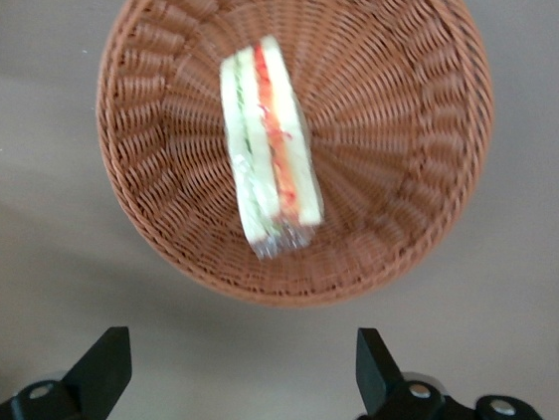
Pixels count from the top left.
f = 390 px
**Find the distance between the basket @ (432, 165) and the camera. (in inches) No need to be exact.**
12 inches.

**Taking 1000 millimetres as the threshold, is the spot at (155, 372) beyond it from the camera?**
Nope.

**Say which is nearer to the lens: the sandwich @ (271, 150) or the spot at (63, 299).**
The sandwich @ (271, 150).

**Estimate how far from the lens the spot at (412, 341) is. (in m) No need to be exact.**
0.41 metres.

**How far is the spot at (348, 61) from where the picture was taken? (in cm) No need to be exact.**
31 centimetres.

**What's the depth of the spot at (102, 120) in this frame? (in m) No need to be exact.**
0.29 metres.

